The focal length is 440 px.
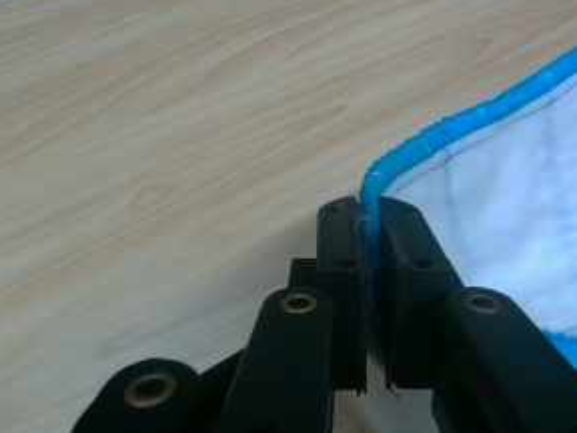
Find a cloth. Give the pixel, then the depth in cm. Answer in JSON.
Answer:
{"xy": [541, 229], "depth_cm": 15.5}

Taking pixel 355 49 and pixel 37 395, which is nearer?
pixel 37 395

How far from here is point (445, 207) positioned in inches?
6.49

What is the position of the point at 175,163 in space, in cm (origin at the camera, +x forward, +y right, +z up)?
(21.1, -5.3, 2.5)

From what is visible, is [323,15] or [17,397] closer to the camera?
[17,397]

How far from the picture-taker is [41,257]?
0.626 feet

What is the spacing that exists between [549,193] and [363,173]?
3.06 inches

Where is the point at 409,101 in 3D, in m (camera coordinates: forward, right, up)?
(0.219, 0.062, 0.059)

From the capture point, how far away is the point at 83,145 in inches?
8.72

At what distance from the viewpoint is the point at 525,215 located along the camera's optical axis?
6.19 inches

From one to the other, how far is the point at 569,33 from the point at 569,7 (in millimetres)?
25

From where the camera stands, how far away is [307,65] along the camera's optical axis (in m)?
0.239

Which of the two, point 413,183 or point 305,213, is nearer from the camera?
point 413,183

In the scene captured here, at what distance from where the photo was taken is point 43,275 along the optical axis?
18.6 cm

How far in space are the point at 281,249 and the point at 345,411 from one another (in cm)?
6.8

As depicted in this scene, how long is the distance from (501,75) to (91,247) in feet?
0.719

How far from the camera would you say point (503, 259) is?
15.3 cm

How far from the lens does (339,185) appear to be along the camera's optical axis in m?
0.197
